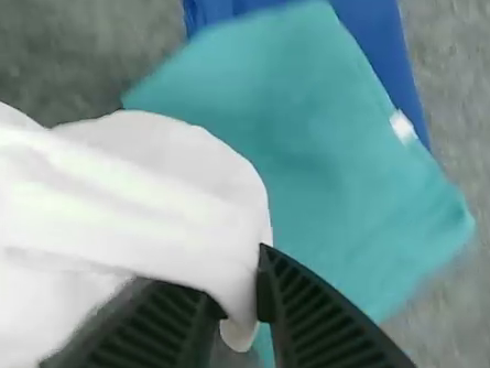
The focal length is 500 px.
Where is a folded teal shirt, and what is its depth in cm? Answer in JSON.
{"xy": [328, 130], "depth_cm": 27.1}
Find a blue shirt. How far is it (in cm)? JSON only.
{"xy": [372, 19], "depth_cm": 31.5}
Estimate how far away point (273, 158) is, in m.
0.264
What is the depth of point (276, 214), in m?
0.261
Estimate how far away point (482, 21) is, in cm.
37.0
